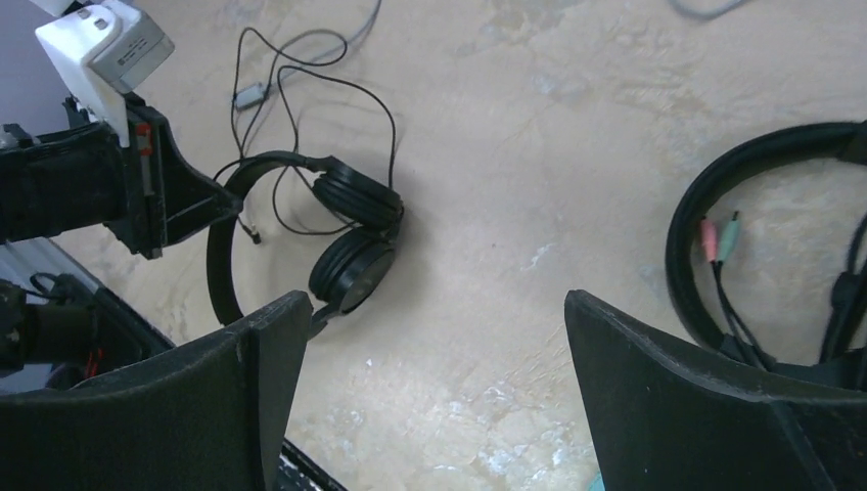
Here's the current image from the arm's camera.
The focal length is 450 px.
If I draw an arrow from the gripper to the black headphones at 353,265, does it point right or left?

Left.

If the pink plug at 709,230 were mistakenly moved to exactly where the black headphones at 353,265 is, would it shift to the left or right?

Left.

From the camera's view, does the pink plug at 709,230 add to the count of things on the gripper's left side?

No.

